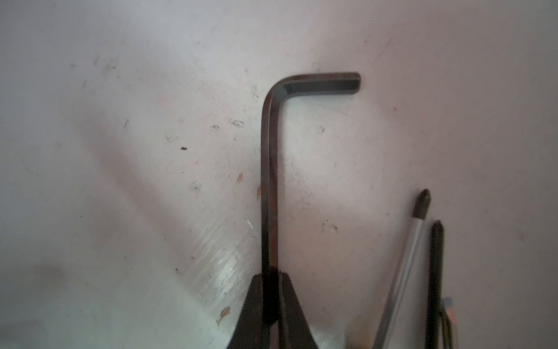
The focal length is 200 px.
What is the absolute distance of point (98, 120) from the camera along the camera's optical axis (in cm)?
11.3

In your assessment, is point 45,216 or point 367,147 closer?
point 367,147

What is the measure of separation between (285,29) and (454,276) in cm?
13.7

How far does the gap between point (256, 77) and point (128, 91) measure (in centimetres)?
7.4

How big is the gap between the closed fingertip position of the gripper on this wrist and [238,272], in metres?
0.016

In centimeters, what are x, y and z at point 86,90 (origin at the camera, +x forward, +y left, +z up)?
(11.5, 10.7, 4.6)

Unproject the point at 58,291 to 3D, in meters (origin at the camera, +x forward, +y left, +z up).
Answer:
(0.115, 0.124, -0.065)

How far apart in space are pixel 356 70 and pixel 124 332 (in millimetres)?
180

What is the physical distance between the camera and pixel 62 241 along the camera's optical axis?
11.5 centimetres

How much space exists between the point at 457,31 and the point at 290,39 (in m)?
0.077

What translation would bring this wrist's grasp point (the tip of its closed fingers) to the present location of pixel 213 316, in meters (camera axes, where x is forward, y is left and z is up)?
(0.008, 0.027, -0.020)

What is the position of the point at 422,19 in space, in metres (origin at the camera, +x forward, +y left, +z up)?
(0.092, -0.073, 0.068)

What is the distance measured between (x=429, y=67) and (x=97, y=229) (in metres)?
0.191

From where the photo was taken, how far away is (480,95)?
0.289ft

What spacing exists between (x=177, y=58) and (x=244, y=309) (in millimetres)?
119

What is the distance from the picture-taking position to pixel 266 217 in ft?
0.316

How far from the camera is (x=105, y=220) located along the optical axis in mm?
112

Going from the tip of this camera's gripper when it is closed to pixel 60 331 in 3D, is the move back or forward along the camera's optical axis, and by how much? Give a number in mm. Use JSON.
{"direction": "forward", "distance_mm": 20}

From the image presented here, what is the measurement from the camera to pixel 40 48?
119 mm

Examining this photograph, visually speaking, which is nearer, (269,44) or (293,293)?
(293,293)

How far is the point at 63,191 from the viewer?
4.55 inches

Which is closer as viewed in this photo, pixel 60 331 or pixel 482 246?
pixel 482 246

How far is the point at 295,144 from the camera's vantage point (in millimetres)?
98

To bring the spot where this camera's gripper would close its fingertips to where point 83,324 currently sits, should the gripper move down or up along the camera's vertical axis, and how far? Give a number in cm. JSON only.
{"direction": "down", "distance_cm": 3.2}

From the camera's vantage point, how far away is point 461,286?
8.8cm
